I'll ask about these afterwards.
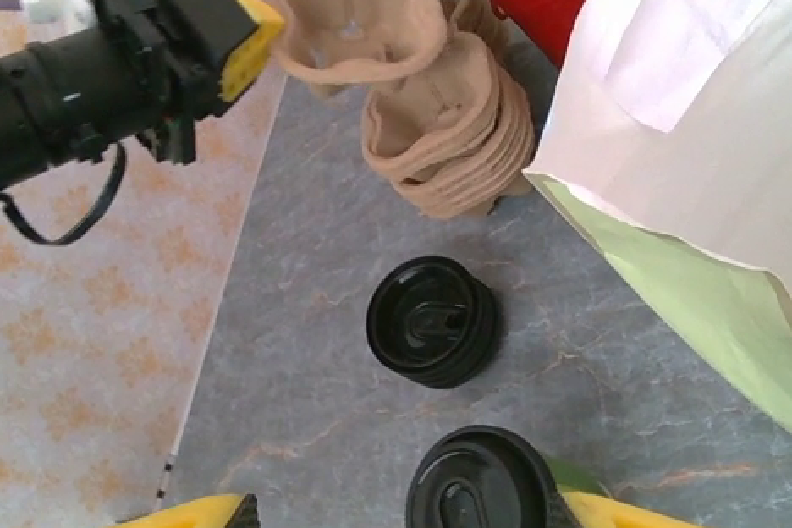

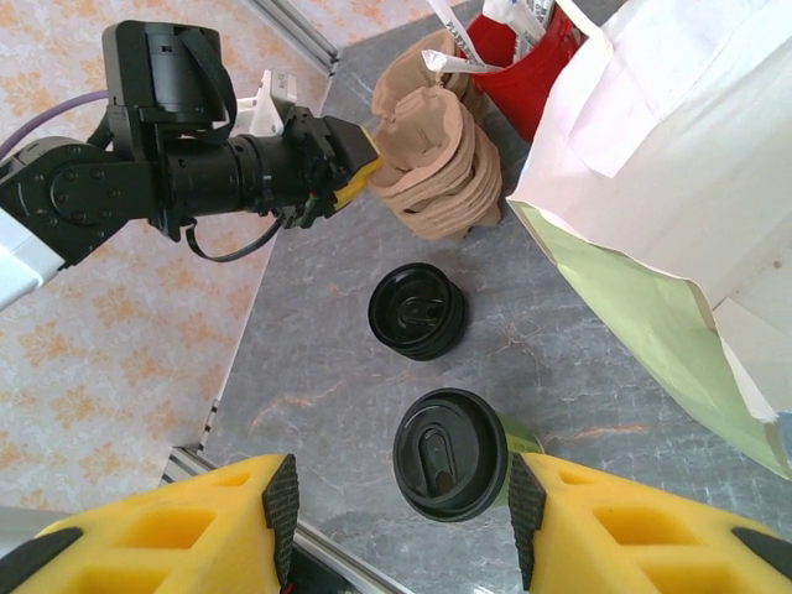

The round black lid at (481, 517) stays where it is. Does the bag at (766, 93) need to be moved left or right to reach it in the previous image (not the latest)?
left
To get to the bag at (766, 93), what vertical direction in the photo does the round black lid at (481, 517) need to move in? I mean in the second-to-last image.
up
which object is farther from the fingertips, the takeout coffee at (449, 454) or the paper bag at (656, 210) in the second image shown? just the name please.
takeout coffee
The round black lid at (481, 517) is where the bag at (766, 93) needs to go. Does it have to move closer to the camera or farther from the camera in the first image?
farther
